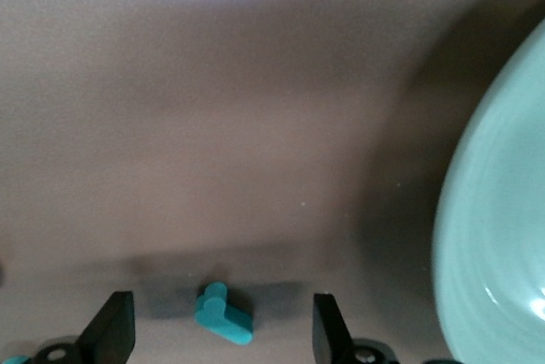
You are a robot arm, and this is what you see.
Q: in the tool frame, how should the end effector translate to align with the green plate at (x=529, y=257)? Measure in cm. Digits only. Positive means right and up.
(11.2, 2.6)
